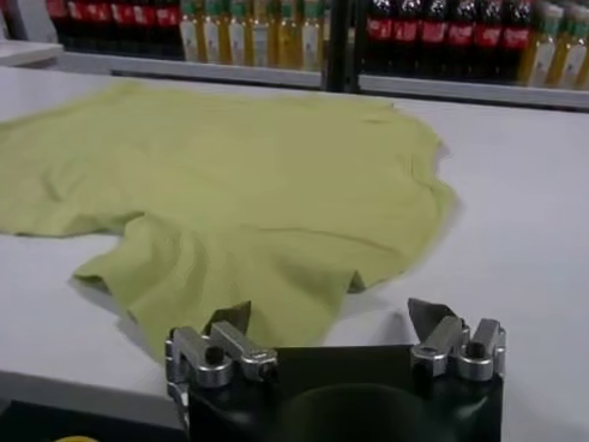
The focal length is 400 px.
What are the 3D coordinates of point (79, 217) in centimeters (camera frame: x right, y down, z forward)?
(-17.1, -0.2, 32.9)

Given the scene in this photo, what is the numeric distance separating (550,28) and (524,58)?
0.277 ft

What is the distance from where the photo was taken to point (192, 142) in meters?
0.474

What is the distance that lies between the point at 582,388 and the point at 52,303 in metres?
0.303

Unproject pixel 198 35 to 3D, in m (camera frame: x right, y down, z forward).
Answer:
(-0.276, -0.537, 1.178)

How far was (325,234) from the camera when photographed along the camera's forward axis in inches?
11.95

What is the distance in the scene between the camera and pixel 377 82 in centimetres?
108.3

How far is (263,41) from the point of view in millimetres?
1141

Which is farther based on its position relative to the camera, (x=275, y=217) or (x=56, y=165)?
(x=56, y=165)

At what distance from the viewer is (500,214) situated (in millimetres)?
346

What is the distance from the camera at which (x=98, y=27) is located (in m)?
1.234

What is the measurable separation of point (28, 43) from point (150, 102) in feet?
2.205

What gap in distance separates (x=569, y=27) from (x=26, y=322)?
1.239 meters

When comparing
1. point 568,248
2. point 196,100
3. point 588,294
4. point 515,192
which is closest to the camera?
point 588,294

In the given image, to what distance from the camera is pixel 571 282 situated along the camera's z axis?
26.5 cm

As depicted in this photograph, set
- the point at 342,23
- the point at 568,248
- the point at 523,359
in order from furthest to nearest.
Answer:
the point at 342,23
the point at 568,248
the point at 523,359

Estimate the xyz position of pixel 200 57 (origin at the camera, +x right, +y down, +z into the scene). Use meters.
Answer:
(-0.275, -0.486, 1.204)

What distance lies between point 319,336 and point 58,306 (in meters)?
0.156

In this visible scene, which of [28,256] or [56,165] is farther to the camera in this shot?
[56,165]

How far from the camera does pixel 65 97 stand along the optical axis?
2.038 ft

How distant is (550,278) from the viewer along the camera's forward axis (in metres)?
0.270

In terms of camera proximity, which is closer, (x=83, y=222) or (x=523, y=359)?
(x=523, y=359)

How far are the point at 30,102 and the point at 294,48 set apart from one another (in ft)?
2.404
